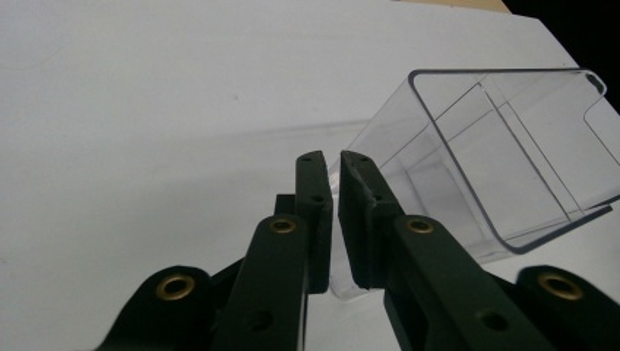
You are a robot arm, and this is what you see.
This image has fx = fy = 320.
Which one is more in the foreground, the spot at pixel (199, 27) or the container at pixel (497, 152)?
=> container at pixel (497, 152)
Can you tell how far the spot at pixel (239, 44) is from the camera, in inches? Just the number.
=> 8.6
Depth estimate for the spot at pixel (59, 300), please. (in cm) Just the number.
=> 12.3
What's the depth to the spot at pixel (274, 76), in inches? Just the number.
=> 8.5
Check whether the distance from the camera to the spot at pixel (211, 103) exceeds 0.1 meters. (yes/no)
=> yes
